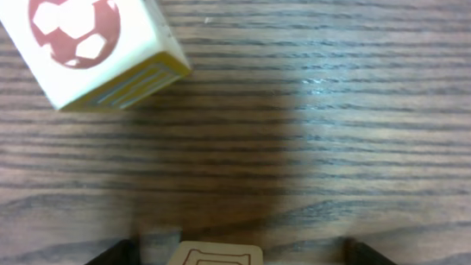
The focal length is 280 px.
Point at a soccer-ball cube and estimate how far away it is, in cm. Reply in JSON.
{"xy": [76, 24], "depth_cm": 6.1}
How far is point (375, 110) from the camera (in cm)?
9.1
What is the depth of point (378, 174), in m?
0.094
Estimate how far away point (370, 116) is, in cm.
9.2
